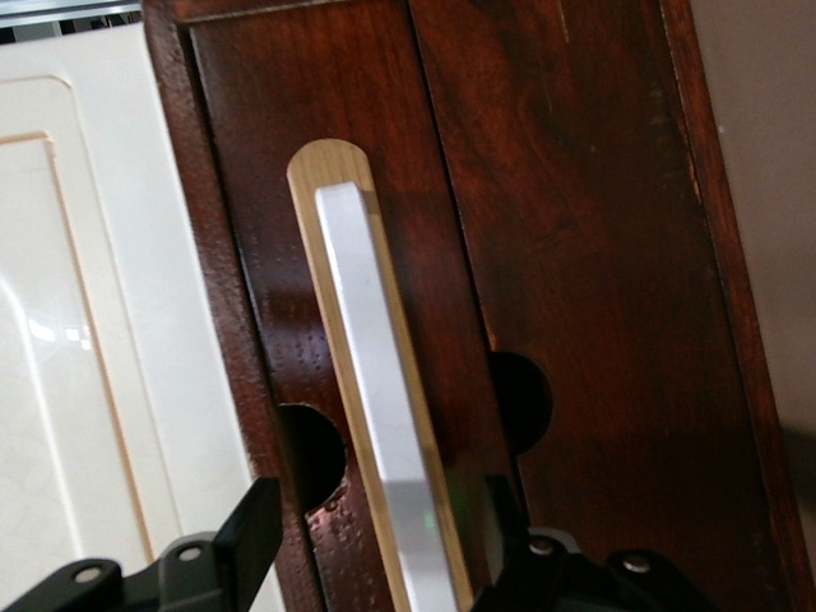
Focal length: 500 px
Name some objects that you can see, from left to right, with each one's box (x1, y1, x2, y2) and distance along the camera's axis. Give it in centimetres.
1. white panel door: [0, 27, 251, 607]; 17.5 cm
2. dark brown wooden cabinet: [144, 0, 816, 612]; 19.1 cm
3. white and wooden handle: [288, 140, 473, 612]; 17.7 cm

